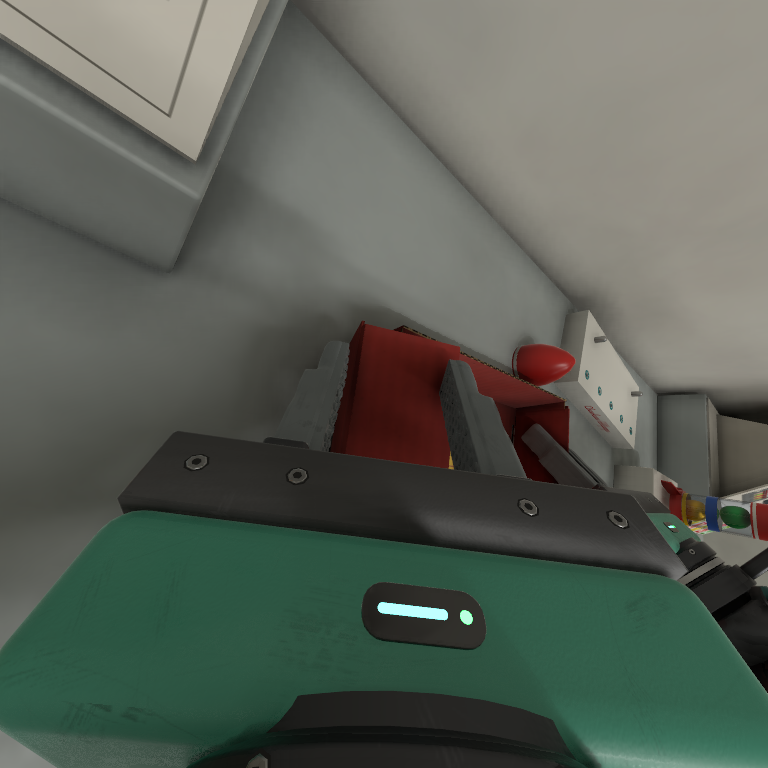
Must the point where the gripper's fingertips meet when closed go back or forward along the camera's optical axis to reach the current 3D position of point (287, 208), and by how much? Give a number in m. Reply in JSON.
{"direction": "forward", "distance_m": 0.043}

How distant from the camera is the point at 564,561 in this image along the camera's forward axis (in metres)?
0.07

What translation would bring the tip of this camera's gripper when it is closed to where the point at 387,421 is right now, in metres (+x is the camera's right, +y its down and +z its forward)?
(-0.004, 0.026, 0.000)

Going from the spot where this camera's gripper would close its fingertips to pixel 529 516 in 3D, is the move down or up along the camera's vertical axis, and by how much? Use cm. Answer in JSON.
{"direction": "down", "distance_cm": 3.6}

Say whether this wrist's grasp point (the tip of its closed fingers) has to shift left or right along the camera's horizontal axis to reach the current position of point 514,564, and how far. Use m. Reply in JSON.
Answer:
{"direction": "right", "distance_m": 0.018}

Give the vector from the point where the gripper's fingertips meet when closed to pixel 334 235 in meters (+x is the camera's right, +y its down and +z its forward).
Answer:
(-0.039, -0.093, 0.063)

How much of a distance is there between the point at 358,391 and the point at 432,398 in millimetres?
38

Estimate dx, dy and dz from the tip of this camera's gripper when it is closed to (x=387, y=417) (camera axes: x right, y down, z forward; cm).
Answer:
(-0.4, 2.4, 0.0)

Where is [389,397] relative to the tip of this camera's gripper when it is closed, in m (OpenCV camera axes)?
(-0.003, 0.014, 0.002)

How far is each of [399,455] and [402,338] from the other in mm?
59

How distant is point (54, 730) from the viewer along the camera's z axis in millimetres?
40

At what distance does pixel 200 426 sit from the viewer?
0.554 ft

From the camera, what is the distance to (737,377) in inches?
22.80

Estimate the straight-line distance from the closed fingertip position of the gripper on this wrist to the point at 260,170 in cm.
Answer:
14.6

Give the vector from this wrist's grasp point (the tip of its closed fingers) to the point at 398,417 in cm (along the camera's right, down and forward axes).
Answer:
(0.1, 2.4, 0.1)

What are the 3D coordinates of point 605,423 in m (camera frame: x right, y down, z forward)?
(0.303, 0.054, 0.461)

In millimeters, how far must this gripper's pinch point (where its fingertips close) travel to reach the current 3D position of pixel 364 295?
96

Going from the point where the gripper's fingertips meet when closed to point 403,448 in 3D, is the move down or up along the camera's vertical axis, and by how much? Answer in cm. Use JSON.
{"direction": "down", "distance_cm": 3.9}

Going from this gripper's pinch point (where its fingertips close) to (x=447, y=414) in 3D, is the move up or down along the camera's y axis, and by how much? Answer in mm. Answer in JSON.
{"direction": "down", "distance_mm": 21}
